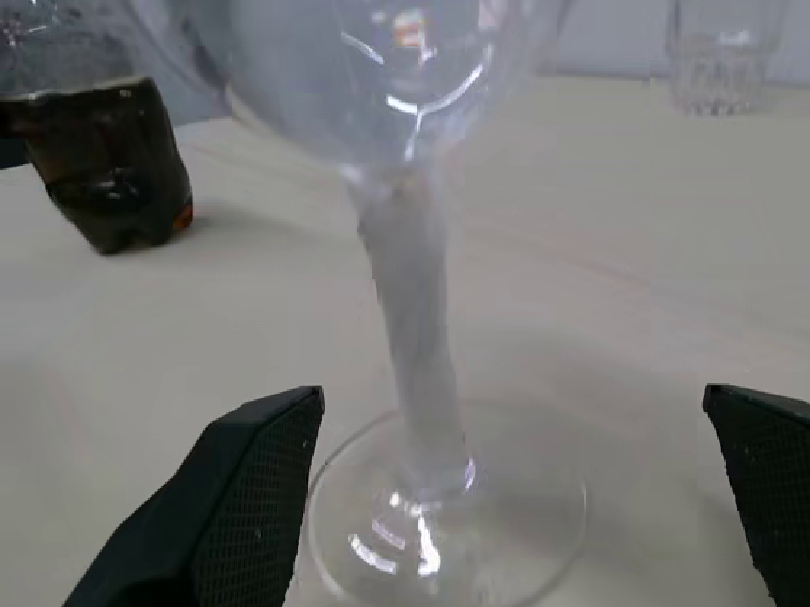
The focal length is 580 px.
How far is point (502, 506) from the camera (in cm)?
14.3
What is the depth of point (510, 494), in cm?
14.6
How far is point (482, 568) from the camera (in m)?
0.131
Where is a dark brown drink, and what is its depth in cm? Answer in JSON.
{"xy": [102, 148], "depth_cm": 31.7}
